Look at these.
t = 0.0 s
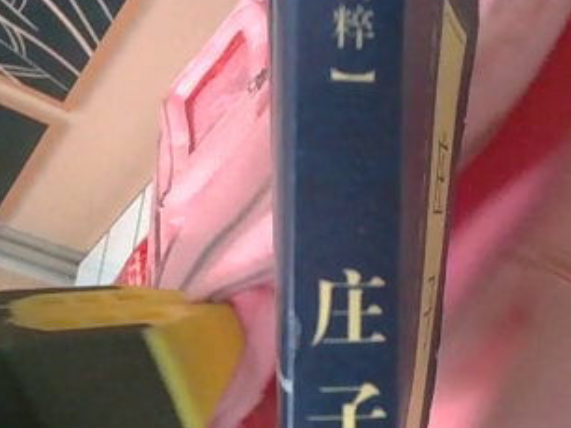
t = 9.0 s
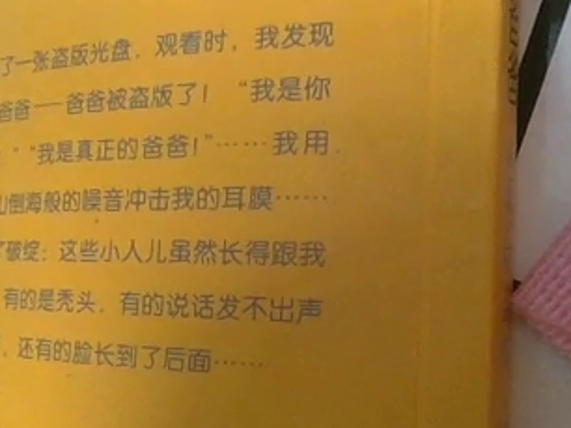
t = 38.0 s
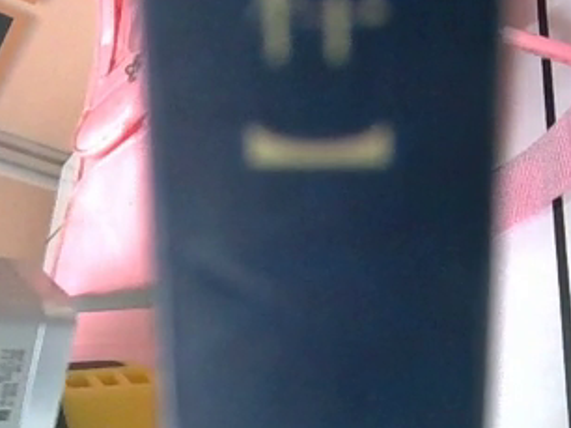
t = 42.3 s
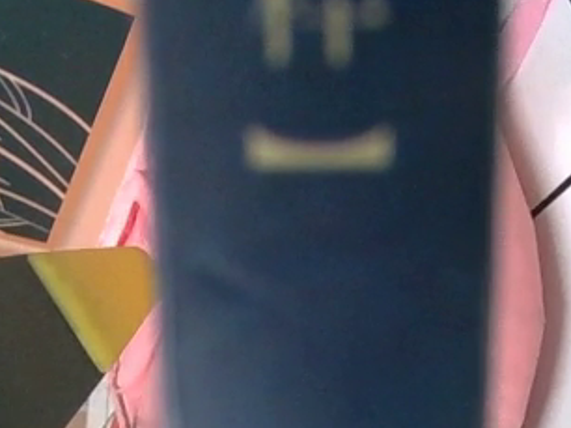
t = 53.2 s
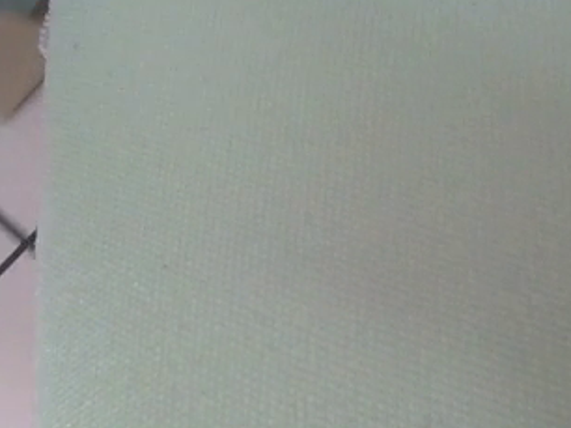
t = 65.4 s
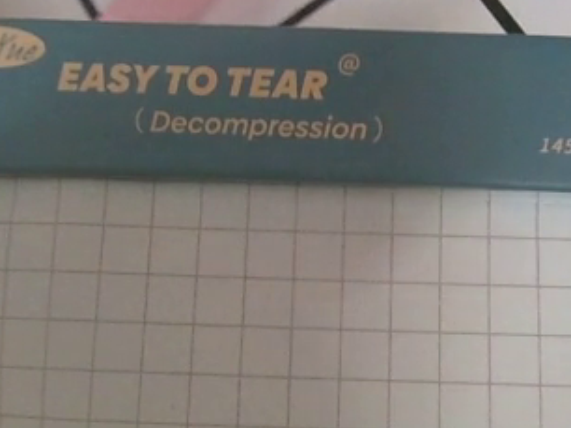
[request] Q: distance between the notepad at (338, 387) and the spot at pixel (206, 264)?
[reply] 1.8 centimetres
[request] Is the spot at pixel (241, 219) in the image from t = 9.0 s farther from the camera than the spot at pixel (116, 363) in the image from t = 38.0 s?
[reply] no
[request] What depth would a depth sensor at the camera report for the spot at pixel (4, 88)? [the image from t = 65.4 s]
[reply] 7.8 centimetres
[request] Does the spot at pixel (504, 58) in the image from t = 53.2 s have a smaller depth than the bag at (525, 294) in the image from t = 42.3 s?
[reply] yes
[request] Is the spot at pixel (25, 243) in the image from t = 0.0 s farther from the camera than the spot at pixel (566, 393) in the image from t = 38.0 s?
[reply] yes
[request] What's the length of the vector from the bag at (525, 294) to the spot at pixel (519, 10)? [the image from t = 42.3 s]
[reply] 13.7 centimetres
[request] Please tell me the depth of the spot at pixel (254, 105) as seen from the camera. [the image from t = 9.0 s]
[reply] 9.4 centimetres
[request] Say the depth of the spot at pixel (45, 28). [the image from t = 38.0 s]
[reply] 74.1 centimetres
